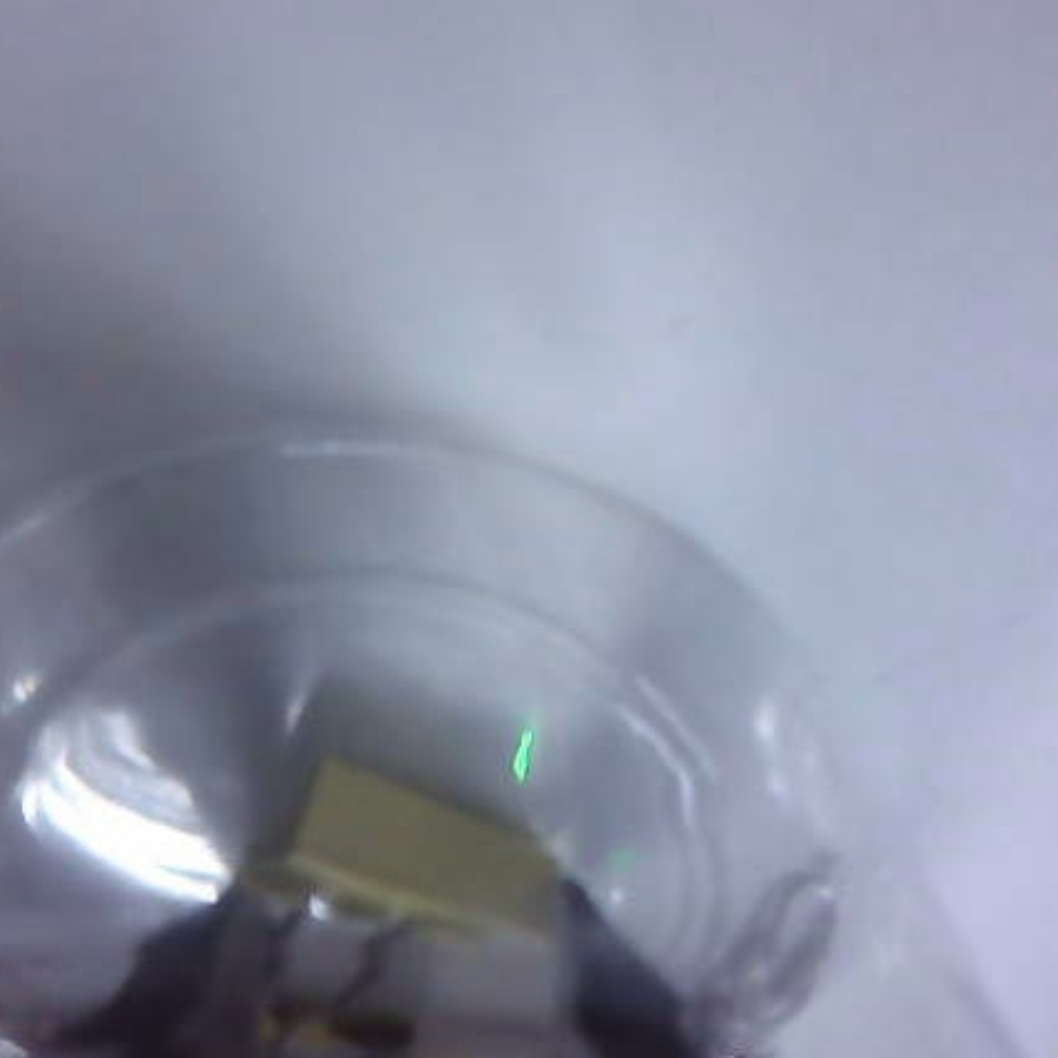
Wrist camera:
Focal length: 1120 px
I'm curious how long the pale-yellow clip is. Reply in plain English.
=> Estimated 26mm.
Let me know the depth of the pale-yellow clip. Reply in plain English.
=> 100mm.
